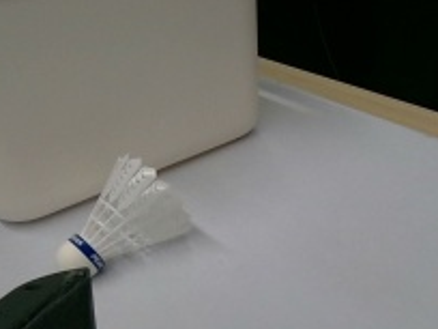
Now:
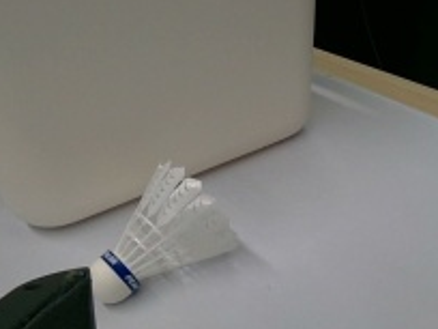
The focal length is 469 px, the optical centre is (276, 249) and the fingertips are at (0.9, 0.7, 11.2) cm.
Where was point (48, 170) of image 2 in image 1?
[17, 167]
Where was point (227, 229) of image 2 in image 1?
[182, 212]
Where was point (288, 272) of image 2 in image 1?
[246, 255]
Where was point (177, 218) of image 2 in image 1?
[135, 202]
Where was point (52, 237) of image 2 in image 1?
[22, 230]
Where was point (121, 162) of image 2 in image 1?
[84, 159]
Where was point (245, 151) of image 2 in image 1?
[201, 150]
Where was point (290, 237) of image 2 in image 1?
[242, 221]
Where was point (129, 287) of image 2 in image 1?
[95, 265]
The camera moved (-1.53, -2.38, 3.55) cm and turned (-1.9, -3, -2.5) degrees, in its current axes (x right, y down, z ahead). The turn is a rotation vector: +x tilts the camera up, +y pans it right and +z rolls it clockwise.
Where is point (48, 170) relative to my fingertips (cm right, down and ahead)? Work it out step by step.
In image 1: (17, 167)
Lens distortion: small
With the camera's turn undone = (17, 167) rotated by (1.9, 3, 2.5) degrees = (51, 143)
Parallax in y = 143 - 170 = -27 px
Pixels from centre = 143 - 249 = -106 px
Depth = (focal length × move down - pixels from centre × move ahead) / parallax = (469 × (-2.38) - (-106) × 3.55) / (-27) = (-1116.22 - (-376.3)) / (-27) = -739.92 / (-27) = 27.4 cm
Right of the camera = (x - centre x) × depth / focal length = (48 - 276) × 27.4 / 469 = -13.3 cm
Down from the camera = (y - centre y) × depth / focal length = (170 - 249) × 27.4 / 469 = -4.6 cm
Offset = (right, down, depth) - fingertips = (-13.3, -4.6, 27.4) - (0.9, 0.7, 11.2) = (-14.2, -5.3, 16.2) cm
Between the fingers? no
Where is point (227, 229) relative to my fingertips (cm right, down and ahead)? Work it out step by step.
In image 1: (182, 212)
Lens distortion: small
With the camera's turn undone = (182, 212) rotated by (1.9, 3, 2.5) degrees = (209, 193)
Parallax in y = 193 - 229 = -36 px
Pixels from centre = 193 - 249 = -56 px
Depth = (focal length × move down - pixels from centre × move ahead) / parallax = (469 × (-2.38) - (-56) × 3.55) / (-36) = (-1116.22 - (-198.8)) / (-36) = -917.42 / (-36) = 25.5 cm
Right of the camera = (x - centre x) × depth / focal length = (227 - 276) × 25.5 / 469 = -2.7 cm
Down from the camera = (y - centre y) × depth / focal length = (229 - 249) × 25.5 / 469 = -1.1 cm
Offset = (right, down, depth) - fingertips = (-2.7, -1.1, 25.5) - (0.9, 0.7, 11.2) = (-3.6, -1.8, 14.3) cm
Between the fingers? no
